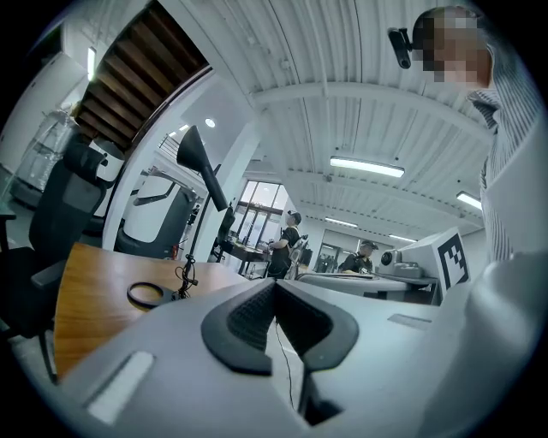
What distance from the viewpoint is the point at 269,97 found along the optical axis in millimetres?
1314

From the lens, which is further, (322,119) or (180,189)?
(322,119)

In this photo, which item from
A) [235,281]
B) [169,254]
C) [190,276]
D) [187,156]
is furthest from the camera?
[169,254]

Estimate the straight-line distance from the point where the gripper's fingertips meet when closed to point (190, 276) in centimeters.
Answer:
77.5

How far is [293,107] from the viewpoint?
154.4 cm

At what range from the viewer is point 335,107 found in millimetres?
1316

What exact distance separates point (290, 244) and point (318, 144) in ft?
5.933

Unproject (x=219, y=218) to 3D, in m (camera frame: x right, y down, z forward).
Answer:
(-0.652, 0.015, 1.477)

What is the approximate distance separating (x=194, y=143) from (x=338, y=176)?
2962 millimetres

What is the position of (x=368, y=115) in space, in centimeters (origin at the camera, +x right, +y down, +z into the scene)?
(124.6, -135.3, 120.4)

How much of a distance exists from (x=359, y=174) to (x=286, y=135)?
168.6 cm

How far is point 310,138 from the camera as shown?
2.003 metres

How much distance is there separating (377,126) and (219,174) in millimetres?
2250

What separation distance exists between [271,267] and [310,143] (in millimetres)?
2251

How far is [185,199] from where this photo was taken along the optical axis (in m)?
1.445

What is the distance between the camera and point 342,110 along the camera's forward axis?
131.9 cm

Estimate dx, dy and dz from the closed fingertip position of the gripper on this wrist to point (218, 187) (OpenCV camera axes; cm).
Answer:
(-20.2, -15.8, 31.8)

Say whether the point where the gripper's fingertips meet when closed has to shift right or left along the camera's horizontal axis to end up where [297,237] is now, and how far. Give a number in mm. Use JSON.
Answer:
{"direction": "right", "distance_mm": 348}

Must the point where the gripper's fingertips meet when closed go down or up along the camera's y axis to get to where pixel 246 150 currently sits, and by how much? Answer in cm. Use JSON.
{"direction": "up", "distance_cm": 95.4}

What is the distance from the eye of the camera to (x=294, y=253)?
72.26 inches

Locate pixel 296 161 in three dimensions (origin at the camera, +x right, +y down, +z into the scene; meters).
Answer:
(0.509, -1.269, 2.755)

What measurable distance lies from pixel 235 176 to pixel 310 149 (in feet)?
5.252

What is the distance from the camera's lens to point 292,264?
1939 millimetres

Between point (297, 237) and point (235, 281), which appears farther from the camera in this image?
point (297, 237)

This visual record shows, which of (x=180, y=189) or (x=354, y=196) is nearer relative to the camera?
(x=180, y=189)

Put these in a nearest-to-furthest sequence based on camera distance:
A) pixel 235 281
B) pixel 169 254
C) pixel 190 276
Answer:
pixel 190 276 → pixel 235 281 → pixel 169 254

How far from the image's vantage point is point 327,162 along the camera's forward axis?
7.821ft
